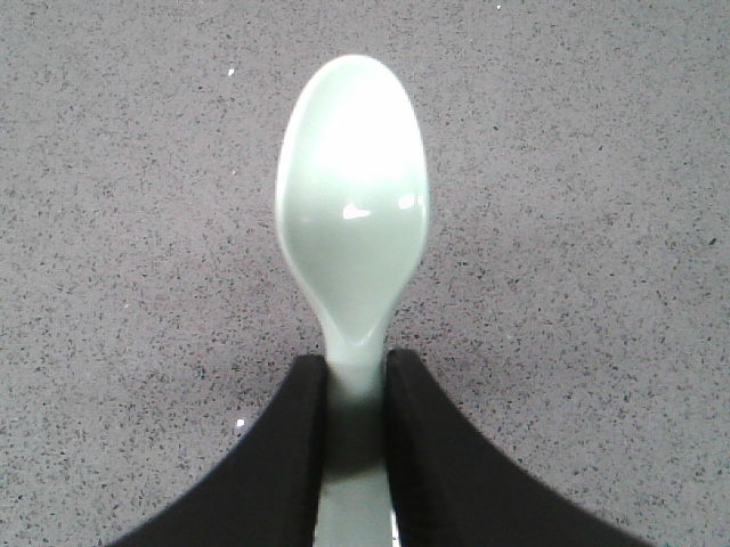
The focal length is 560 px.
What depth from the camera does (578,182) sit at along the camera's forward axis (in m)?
0.372

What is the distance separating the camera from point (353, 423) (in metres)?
0.112

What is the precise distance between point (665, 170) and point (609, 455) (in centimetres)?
18.7

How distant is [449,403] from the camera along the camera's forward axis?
0.310 ft

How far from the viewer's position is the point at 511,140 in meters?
0.382

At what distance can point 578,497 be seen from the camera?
1.033 feet

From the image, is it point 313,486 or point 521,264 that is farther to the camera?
point 521,264

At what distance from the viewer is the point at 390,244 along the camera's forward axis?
0.385 feet

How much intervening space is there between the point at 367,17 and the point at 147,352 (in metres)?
0.277

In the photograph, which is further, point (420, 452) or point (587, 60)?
point (587, 60)

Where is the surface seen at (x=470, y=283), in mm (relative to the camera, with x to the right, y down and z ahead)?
(73, 21, 352)

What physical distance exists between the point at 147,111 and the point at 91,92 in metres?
0.043

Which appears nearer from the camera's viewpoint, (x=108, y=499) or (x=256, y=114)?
(x=108, y=499)

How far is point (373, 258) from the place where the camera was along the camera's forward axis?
0.117m

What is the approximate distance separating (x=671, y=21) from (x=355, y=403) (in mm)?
424

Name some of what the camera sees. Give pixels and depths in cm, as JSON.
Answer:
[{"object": "mint-green spoon", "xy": [350, 205], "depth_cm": 11.6}]

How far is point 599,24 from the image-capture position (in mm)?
410

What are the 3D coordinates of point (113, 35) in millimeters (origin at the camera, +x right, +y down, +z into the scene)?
(-173, -154, 409)
